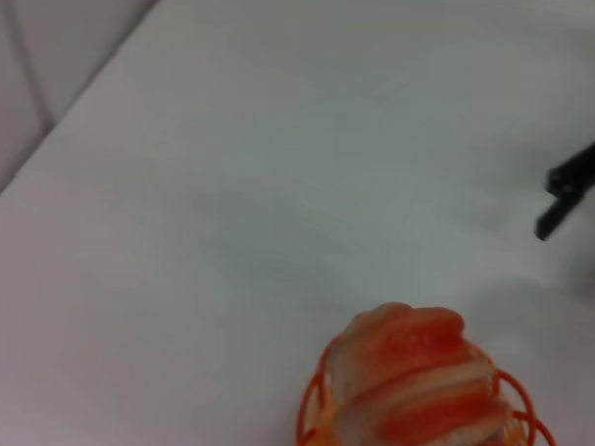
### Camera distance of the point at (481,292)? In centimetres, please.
35.9 cm

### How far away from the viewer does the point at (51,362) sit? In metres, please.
0.330 m

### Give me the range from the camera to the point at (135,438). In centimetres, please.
30.8 cm

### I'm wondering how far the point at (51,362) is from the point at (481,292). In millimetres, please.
249 mm

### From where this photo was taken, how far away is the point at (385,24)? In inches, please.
19.9 in

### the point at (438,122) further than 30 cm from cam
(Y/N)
Y

